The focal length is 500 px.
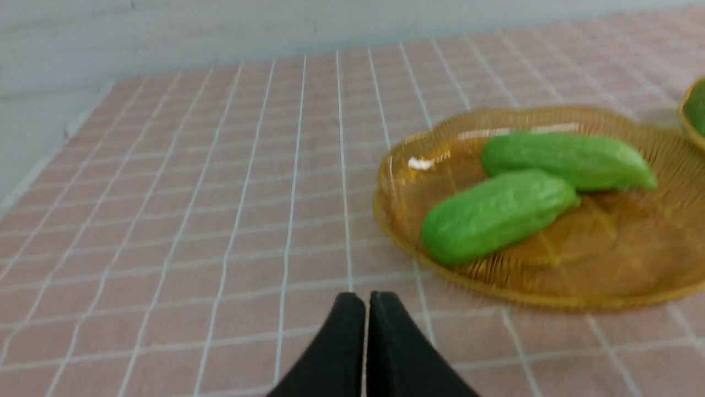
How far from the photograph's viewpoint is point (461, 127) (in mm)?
447

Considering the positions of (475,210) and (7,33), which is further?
(7,33)

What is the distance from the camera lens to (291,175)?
0.487 m

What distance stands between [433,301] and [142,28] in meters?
0.621

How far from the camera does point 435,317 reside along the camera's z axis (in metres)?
0.319

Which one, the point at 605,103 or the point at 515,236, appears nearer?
the point at 515,236

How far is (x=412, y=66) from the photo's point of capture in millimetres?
672

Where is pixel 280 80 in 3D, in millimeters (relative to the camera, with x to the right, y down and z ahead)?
(-104, -173, 694)

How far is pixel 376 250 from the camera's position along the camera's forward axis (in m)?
0.379

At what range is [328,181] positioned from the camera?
46.9cm

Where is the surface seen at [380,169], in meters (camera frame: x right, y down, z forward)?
(0.021, -0.029, 0.405)

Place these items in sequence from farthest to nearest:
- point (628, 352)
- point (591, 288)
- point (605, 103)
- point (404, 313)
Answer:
point (605, 103) → point (591, 288) → point (628, 352) → point (404, 313)

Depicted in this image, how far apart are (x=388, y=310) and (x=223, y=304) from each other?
273 mm

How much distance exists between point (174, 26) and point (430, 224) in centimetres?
56.9

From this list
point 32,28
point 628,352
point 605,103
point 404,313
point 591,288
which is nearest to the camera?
point 404,313

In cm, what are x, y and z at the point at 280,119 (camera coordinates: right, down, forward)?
(-8.8, -10.1, 59.2)

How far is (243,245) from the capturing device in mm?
405

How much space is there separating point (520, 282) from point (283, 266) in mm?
170

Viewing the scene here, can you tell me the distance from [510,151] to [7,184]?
0.524 m

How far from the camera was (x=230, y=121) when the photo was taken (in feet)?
1.981

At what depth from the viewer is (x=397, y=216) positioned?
1.266 feet

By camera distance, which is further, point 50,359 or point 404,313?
point 50,359

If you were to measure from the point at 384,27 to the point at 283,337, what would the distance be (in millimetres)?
553
